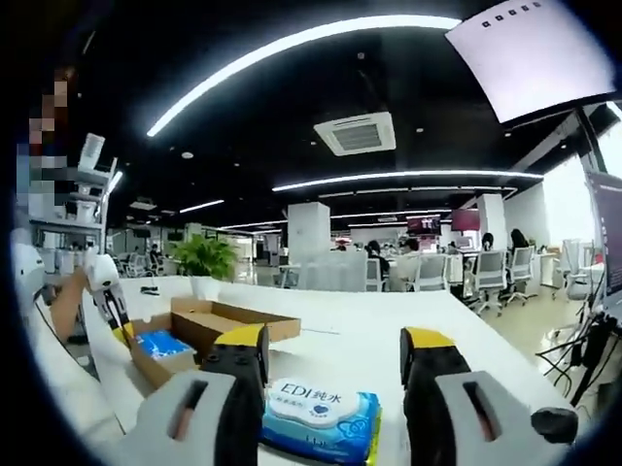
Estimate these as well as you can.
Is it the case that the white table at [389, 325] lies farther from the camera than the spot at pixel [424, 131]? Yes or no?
no
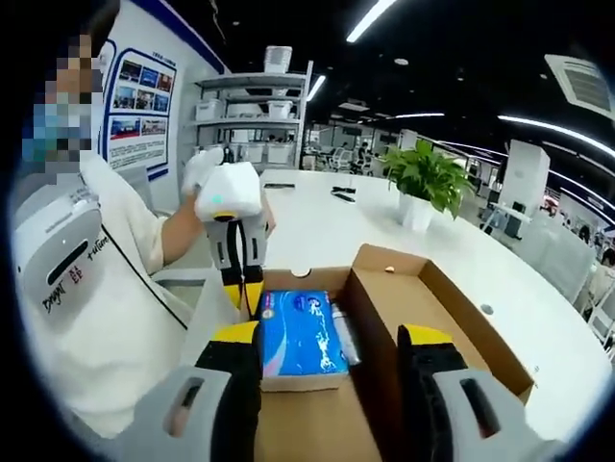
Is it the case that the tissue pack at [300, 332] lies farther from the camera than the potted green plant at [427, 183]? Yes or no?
no
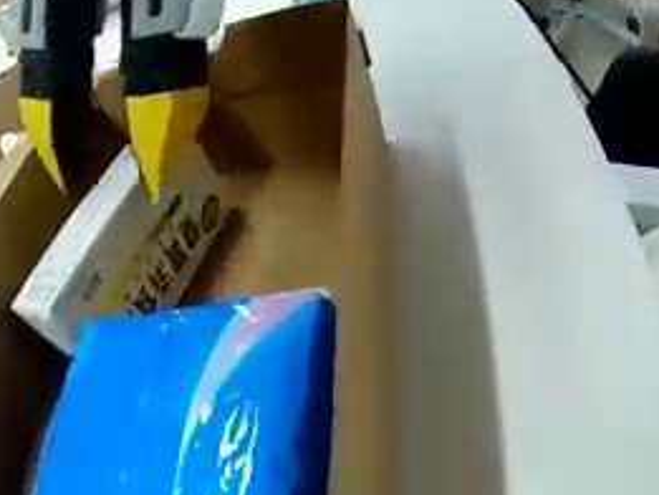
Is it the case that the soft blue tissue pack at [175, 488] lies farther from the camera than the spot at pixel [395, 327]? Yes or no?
no
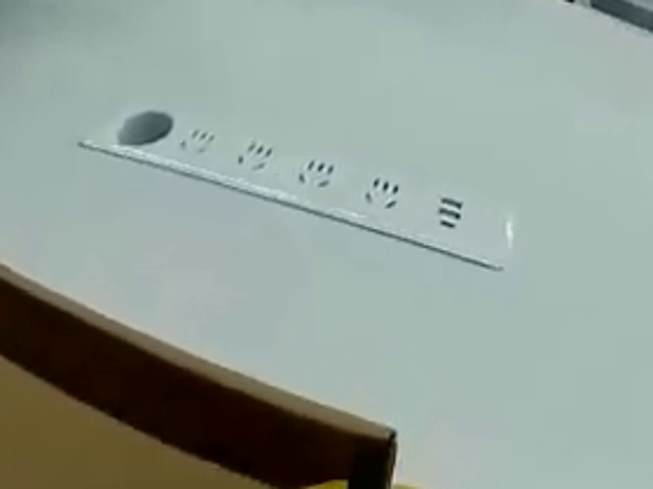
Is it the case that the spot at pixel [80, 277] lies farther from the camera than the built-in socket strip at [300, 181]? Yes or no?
no
